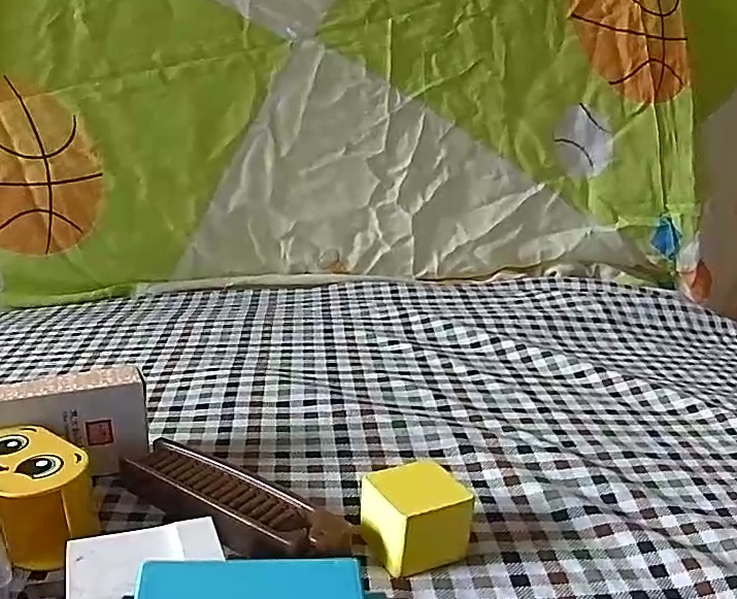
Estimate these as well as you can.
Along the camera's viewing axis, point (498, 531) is 21.6 centimeters out.
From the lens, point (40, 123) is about 44.4 centimeters away.
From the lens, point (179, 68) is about 46.1 centimeters away.
